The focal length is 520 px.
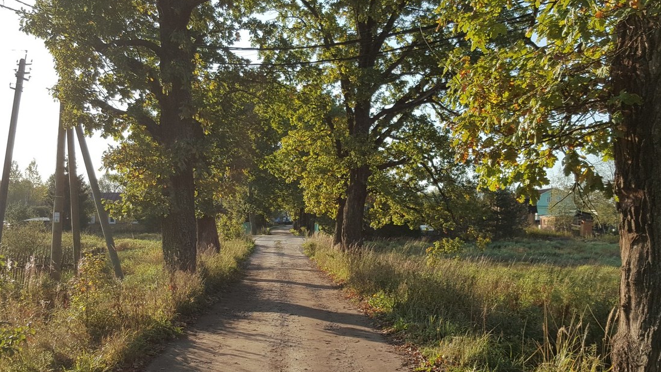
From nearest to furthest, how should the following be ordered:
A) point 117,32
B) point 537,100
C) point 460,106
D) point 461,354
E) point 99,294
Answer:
point 537,100 → point 460,106 → point 461,354 → point 99,294 → point 117,32

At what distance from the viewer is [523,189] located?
14.6 feet

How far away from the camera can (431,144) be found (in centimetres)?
1649

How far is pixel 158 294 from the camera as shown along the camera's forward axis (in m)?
10.1

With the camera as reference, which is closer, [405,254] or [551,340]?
[551,340]

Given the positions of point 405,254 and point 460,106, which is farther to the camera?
point 405,254

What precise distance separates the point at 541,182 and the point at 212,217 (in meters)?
17.8

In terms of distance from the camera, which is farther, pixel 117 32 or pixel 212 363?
pixel 117 32

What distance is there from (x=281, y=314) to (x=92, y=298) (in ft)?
12.6

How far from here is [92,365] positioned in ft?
20.3

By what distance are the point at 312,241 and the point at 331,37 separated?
15.7m

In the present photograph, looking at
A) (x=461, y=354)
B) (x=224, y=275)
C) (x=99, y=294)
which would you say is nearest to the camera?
(x=461, y=354)

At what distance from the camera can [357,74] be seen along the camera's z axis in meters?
16.2

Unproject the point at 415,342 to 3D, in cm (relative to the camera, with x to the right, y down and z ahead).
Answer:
(137, 253, 825)

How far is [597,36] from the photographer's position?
13.6 feet

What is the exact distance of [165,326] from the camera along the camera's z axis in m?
8.74

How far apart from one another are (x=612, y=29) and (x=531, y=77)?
0.64m

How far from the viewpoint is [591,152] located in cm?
439

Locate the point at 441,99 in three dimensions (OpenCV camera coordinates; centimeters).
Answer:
(323, -252, 1529)

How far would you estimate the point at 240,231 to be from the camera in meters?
25.3

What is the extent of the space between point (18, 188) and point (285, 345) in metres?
65.5

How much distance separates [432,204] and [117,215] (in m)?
9.24

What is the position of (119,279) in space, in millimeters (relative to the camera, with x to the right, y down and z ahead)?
(-5268, 2336, 12990)
